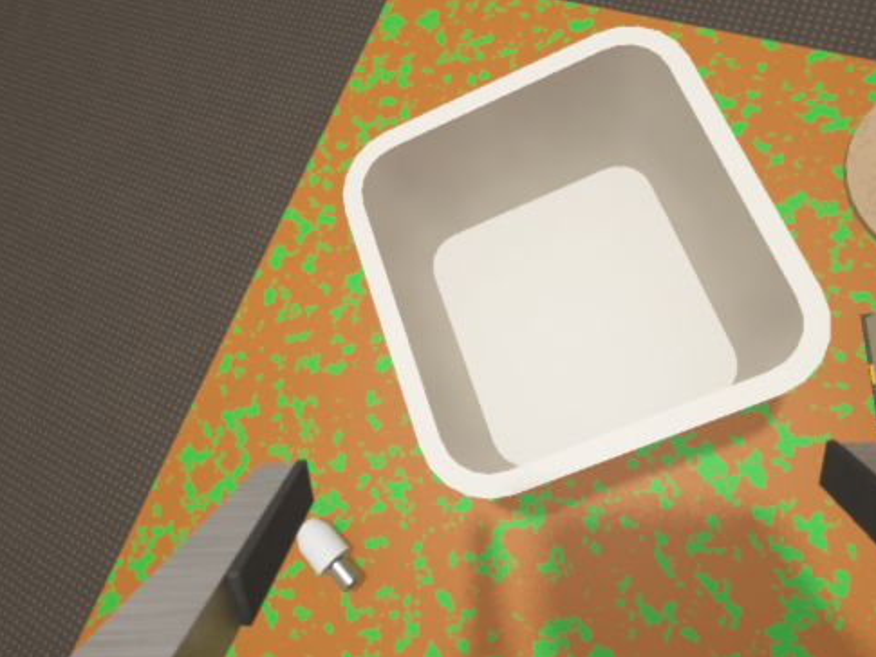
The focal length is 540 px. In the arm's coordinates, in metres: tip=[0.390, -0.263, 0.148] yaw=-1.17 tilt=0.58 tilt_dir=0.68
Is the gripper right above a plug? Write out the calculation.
Plug: pixel (327, 553)
Where the gripper would land: (583, 461)
Error right in the image ≈ -0.119 m
Error up in the image ≈ -0.038 m
Image right, in the arm's axes = (cos(yaw), sin(yaw)) = (cos(-1.17), sin(-1.17)) = (0.390, -0.921)
Image up, in the arm's axes = (-sin(yaw), cos(yaw)) = (0.921, 0.390)
Move = error right × image right + error up × image up = -0.119 × (0.390, -0.921) + (-0.038) × (0.921, 0.390) = (-0.081, 0.095) m
Target = tip + move = (0.390, -0.263) + (-0.081, 0.095) = (0.309, -0.168) m
Distance to move = √((-0.081)² + 0.095²) = 0.125 m
Lined up (within 0.02 m)? 0.125 ≥ 0.02, so no
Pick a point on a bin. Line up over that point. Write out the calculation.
Bin: pixel (578, 266)
Where the gripper would land: (583, 461)
Error right in the image ≈ 0.000 m
Error up in the image ≈ 0.090 m
Image right, in the arm's axes = (cos(yaw), sin(yaw)) = (cos(-1.17), sin(-1.17)) = (0.390, -0.921)
Image up, in the arm's axes = (-sin(yaw), cos(yaw)) = (0.921, 0.390)
Move = error right × image right + error up × image up = 0.000 × (0.390, -0.921) + 0.090 × (0.921, 0.390) = (0.083, 0.035) m
Target = tip + move = (0.390, -0.263) + (0.083, 0.035) = (0.473, -0.228) m
Distance to move = √(0.083² + 0.035²) = 0.090 m
Lined up already (within 0.02 m)? 0.090 ≥ 0.02, so no
